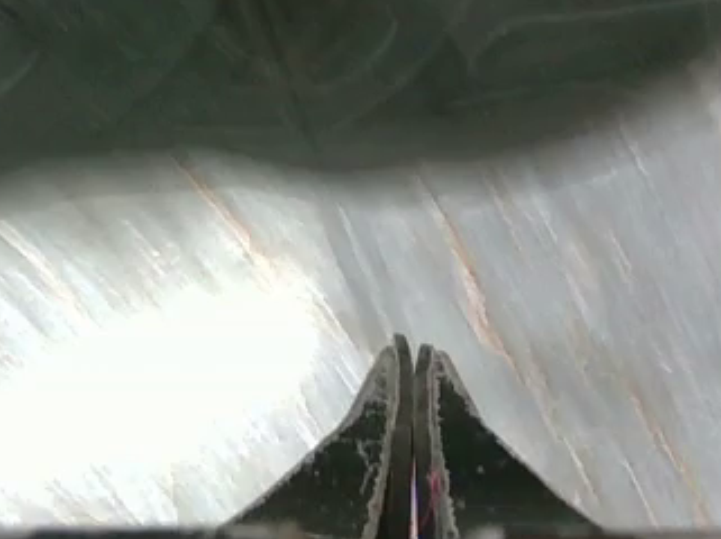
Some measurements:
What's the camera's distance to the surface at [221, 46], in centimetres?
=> 14.2 centimetres
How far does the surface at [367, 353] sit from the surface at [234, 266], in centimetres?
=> 4.2 centimetres
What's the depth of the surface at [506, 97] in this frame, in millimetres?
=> 175 millimetres
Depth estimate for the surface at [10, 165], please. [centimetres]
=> 16.1 centimetres
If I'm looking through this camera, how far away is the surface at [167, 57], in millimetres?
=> 142 millimetres
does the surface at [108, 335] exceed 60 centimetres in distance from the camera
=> no
